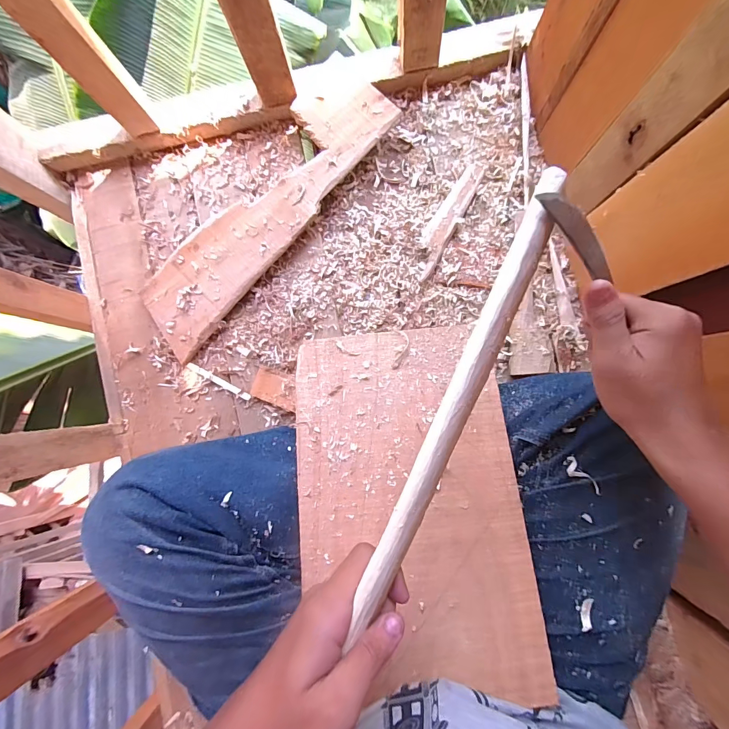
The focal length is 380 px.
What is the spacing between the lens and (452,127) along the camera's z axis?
0.556m

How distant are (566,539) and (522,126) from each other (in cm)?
52.4

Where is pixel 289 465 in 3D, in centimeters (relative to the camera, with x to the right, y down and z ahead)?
(-7.5, 10.0, 37.9)

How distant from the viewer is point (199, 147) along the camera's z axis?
1.903ft

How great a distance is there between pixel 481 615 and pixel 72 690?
188.0 cm

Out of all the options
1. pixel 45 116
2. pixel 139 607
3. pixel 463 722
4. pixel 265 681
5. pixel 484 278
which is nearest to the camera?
pixel 265 681

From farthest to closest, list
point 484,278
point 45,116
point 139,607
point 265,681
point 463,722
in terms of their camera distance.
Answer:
point 45,116, point 484,278, point 139,607, point 463,722, point 265,681

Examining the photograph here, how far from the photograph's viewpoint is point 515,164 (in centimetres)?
54.3

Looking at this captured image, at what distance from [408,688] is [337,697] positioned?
13.5cm

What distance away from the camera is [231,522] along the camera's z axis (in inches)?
12.86

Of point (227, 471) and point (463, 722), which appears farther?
point (227, 471)

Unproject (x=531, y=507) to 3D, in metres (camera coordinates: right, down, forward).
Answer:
(0.155, 0.132, 0.351)

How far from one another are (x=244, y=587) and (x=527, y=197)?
1.875 ft

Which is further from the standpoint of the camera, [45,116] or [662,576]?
[45,116]

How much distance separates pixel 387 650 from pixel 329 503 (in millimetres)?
144

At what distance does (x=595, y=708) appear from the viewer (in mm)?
343

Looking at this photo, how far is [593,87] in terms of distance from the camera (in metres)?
0.410

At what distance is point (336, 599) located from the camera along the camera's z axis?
21.7cm

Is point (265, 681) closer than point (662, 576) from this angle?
Yes

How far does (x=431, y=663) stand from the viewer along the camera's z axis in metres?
0.314

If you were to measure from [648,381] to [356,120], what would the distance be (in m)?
0.491

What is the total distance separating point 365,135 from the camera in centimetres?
52.8

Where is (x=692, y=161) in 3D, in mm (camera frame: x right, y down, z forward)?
(268, -166, 311)
